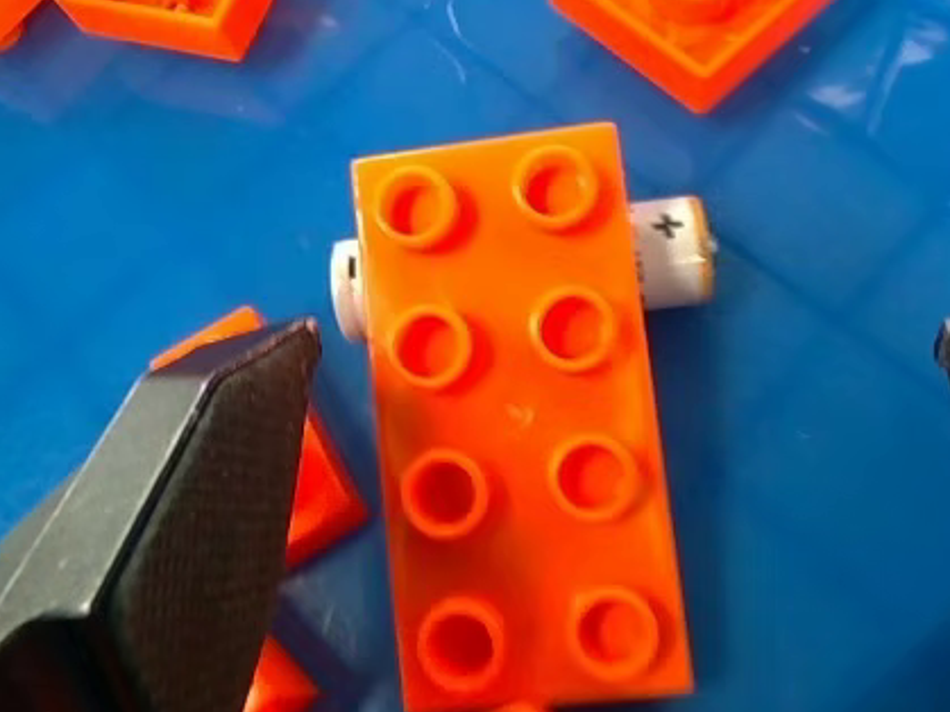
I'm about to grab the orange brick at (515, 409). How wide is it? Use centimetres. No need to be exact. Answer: 3 cm
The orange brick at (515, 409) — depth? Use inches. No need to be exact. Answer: 4 in
